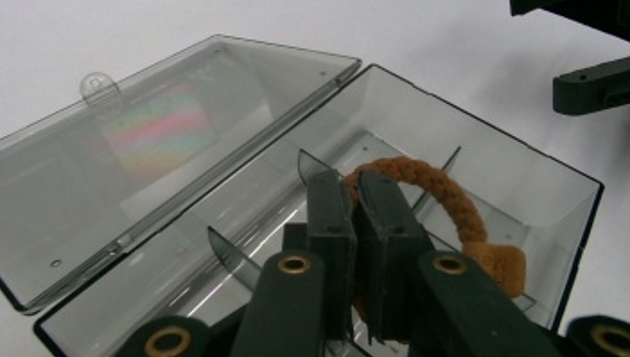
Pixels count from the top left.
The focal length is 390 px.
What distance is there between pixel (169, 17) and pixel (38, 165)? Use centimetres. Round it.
16 centimetres

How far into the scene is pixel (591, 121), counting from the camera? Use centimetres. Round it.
27 centimetres

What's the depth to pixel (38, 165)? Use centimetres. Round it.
19 centimetres

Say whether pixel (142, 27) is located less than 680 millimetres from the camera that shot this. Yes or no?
yes

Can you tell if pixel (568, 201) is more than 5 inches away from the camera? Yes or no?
yes

